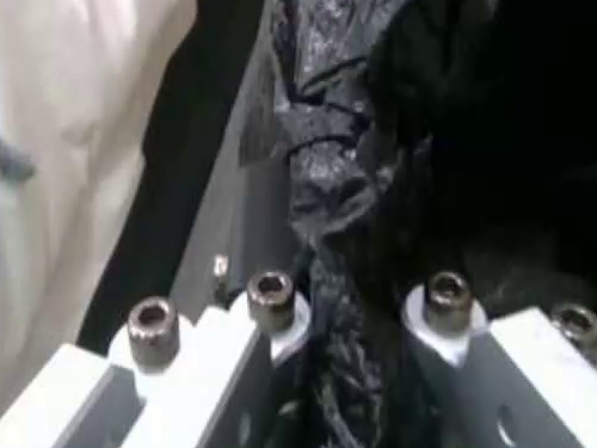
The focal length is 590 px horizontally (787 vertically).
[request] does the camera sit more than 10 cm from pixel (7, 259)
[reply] yes
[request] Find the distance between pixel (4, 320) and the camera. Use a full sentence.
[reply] The camera sees pixel (4, 320) at a depth of 28.9 cm.
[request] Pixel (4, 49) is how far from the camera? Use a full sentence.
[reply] Pixel (4, 49) appears at a camera distance of 31.4 cm.
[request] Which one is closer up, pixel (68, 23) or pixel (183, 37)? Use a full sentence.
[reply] Between pixel (183, 37) and pixel (68, 23), the nearer to the camera turns out to be pixel (68, 23).
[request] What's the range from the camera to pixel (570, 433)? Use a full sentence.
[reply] Pixel (570, 433) has a depth from the camera of 7.3 cm.
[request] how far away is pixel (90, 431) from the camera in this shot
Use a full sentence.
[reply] Measured from the camera, pixel (90, 431) is 8.2 cm away.
